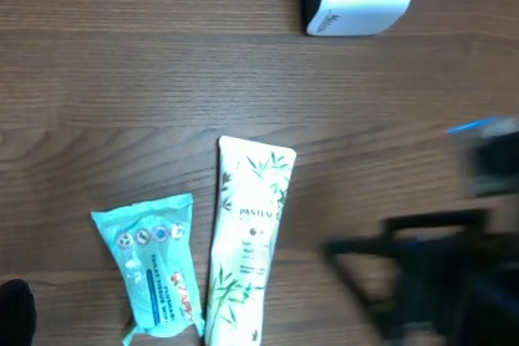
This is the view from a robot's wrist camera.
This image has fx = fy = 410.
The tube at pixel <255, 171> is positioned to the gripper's right.
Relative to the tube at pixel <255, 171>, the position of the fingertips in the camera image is lower.
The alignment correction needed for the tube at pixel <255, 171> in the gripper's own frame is 14 millimetres right and 100 millimetres down.
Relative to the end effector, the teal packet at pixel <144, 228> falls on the left.
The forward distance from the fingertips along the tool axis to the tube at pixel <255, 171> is 258 millimetres.
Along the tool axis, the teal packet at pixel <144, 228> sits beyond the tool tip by 216 millimetres.
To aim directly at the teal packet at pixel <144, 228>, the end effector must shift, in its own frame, down.
